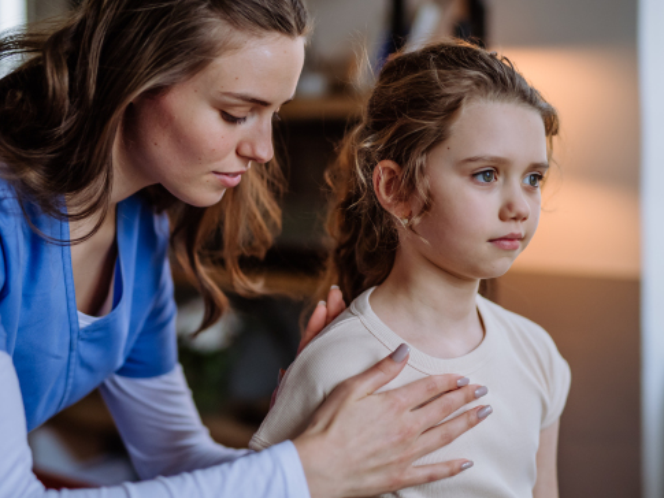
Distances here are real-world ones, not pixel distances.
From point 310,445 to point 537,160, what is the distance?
375 millimetres

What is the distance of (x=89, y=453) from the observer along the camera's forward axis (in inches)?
101

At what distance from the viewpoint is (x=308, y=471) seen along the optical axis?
26.6 inches

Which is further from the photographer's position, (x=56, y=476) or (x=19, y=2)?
(x=19, y=2)

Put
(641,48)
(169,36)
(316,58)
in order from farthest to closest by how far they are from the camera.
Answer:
1. (316,58)
2. (641,48)
3. (169,36)

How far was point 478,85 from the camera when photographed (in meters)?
0.73

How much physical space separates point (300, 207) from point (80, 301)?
119 centimetres

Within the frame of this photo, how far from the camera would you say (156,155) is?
792mm

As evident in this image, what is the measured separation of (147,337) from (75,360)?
195 mm

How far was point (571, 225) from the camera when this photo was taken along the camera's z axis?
146 cm

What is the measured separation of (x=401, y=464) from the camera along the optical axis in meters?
0.69

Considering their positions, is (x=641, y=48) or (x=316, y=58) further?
(x=316, y=58)

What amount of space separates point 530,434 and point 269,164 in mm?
590

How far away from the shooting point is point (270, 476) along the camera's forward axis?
0.67 m

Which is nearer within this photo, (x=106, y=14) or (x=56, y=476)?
(x=106, y=14)

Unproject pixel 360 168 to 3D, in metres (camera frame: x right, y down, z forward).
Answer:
(0.03, -0.09, 0.80)

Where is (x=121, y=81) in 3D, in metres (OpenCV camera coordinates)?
(-0.23, -0.18, 0.74)

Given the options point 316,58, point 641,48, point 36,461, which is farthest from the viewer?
point 36,461

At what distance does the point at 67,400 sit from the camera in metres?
0.98

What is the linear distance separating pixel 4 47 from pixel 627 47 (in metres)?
1.17

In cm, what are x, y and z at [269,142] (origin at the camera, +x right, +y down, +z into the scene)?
(-7, -12, 79)

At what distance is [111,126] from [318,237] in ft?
3.61

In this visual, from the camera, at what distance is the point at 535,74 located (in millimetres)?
1419
